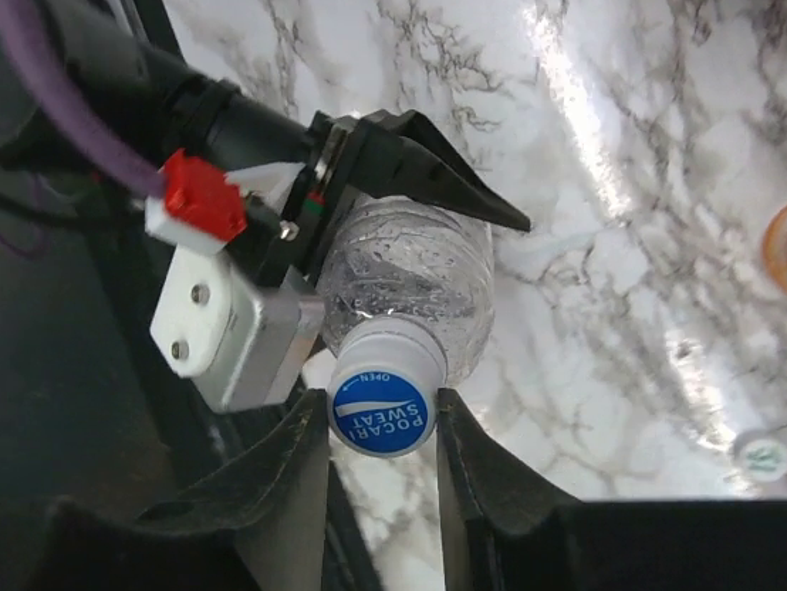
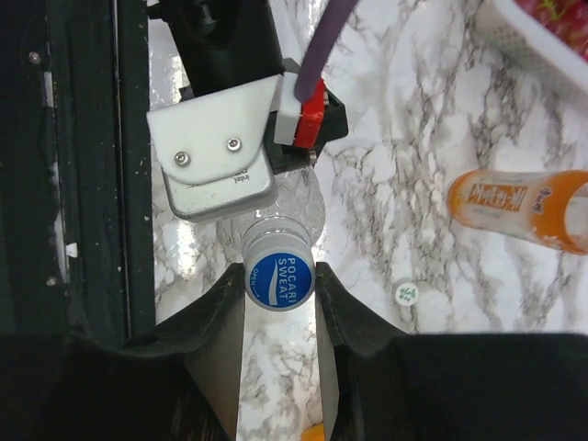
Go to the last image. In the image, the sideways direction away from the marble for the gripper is left.
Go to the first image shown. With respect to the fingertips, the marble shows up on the right side of the frame.
